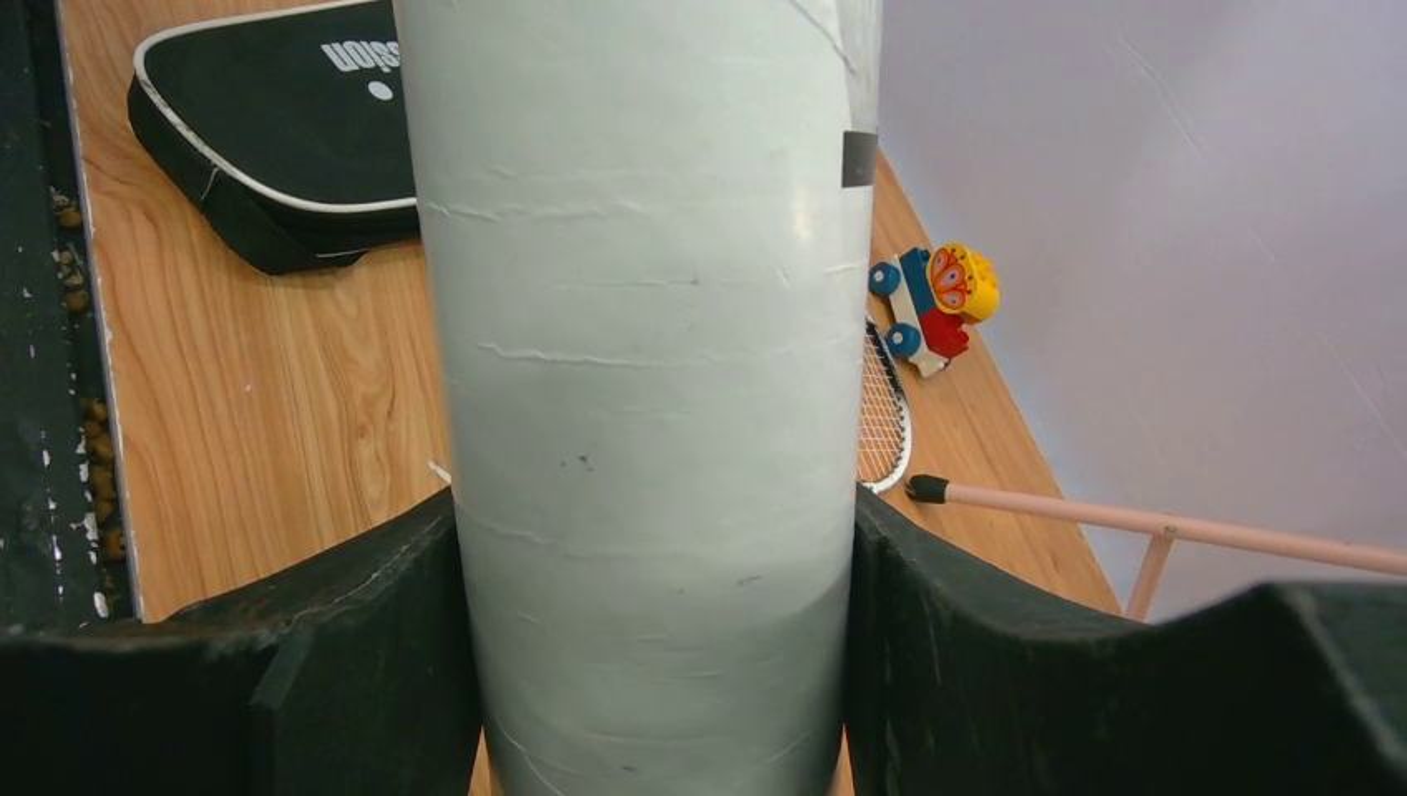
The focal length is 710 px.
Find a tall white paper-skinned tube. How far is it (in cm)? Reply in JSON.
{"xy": [647, 224], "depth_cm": 7.2}
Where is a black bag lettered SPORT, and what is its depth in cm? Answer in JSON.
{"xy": [266, 108], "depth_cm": 28.3}
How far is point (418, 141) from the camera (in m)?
0.08
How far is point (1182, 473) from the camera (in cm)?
64.0
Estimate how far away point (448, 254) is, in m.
0.08
